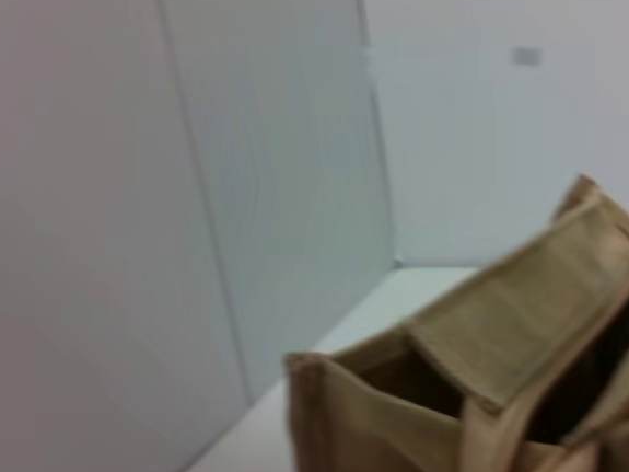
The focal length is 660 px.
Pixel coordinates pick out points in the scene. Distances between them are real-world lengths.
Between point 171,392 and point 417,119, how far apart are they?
19.69 inches

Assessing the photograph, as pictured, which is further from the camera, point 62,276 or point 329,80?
point 329,80

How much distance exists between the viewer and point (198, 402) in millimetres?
548

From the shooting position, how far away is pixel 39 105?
41.9 cm

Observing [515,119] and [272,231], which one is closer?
[272,231]

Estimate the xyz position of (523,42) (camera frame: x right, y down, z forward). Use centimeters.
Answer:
(24.3, -22.6, 78.8)

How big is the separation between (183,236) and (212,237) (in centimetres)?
3.8

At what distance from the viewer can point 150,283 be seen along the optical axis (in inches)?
19.77

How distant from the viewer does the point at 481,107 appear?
0.827m

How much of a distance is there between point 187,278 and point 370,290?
1.180 feet

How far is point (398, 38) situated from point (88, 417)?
0.597m

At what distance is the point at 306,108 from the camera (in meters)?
0.719

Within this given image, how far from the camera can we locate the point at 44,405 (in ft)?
1.371

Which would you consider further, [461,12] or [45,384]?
[461,12]

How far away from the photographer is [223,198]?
585 mm

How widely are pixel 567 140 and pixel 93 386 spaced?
60.7 cm

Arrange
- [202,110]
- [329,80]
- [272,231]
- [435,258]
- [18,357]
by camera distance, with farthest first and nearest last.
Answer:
1. [435,258]
2. [329,80]
3. [272,231]
4. [202,110]
5. [18,357]

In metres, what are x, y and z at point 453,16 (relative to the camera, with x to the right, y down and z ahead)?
(0.167, -0.263, 0.810)

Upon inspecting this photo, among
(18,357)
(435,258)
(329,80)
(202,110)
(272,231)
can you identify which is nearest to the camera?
(18,357)

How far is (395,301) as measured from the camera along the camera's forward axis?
807mm

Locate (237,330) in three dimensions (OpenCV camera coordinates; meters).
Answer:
(-0.069, 0.085, 0.599)

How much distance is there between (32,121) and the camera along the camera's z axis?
0.414 m

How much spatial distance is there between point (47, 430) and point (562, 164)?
64.1cm
